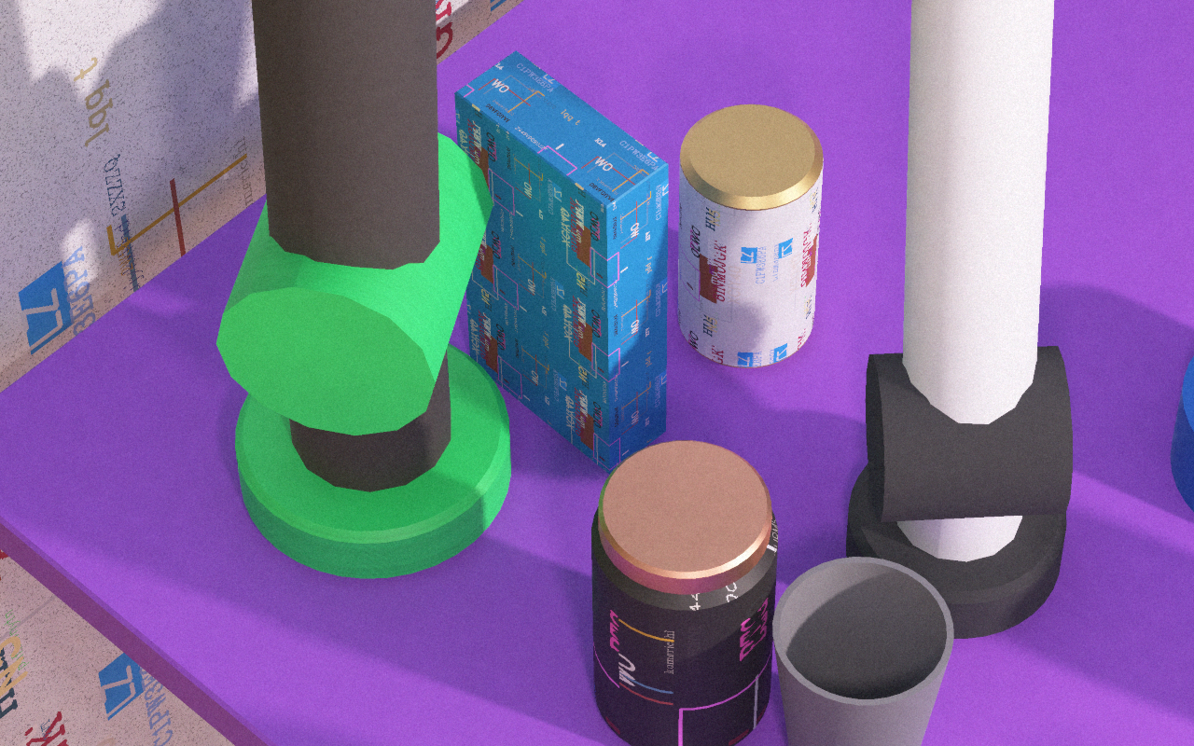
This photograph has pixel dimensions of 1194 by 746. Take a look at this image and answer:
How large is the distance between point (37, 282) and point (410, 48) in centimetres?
38.3

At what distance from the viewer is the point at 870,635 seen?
1.529 m

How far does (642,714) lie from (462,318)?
10.66 inches

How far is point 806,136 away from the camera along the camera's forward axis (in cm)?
162.6

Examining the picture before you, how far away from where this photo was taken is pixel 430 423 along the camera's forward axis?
1.591m

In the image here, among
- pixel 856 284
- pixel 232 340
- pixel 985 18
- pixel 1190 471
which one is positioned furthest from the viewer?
pixel 856 284

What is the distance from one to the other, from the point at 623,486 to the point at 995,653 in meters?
0.217

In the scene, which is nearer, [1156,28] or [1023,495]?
[1023,495]

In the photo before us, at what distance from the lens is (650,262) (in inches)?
61.65

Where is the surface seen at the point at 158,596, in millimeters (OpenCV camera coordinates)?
(-201, 102, 1614)

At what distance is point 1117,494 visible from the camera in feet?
5.400

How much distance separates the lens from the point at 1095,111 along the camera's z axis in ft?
5.910

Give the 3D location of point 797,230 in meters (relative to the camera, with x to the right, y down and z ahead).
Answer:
(0.092, -0.066, 1.625)

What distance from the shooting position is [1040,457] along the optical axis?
1520mm

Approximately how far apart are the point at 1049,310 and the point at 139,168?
45.0cm

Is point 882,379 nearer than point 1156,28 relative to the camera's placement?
Yes

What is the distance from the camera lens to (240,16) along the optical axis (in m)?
1.724

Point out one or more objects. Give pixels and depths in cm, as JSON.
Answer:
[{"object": "can", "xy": [748, 234], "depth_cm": 161.6}, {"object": "jar", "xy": [683, 596], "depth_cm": 146.1}]
